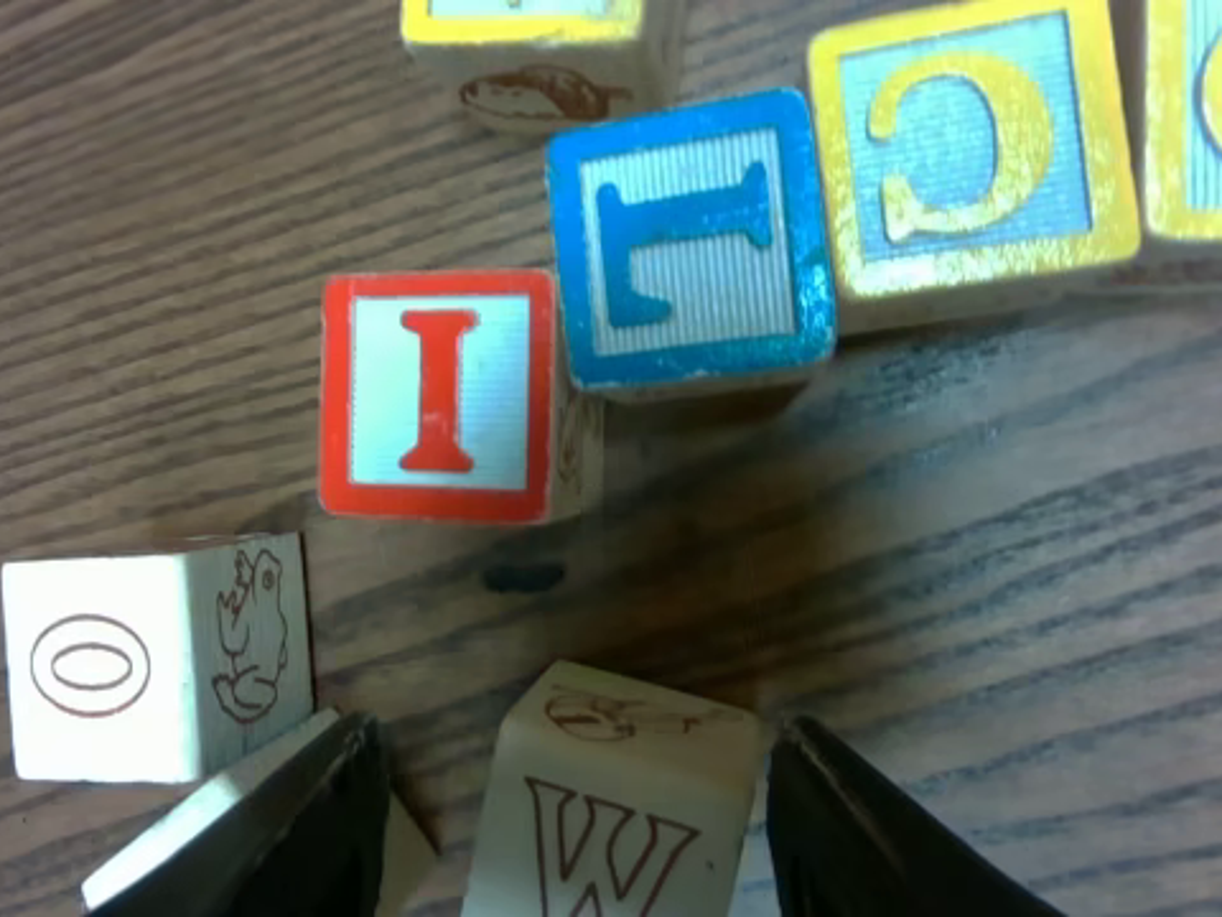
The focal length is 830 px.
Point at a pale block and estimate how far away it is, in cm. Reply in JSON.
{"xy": [627, 760], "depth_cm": 9.5}
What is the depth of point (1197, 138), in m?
0.080
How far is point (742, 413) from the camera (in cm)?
12.0
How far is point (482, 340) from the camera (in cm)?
9.7
